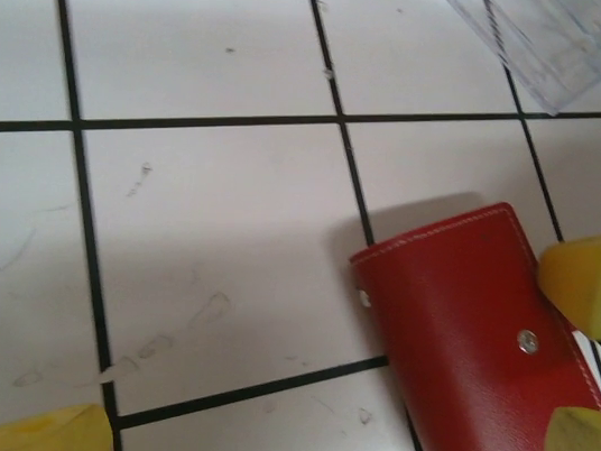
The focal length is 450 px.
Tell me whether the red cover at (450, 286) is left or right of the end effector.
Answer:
right
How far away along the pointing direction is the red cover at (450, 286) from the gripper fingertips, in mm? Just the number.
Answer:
69
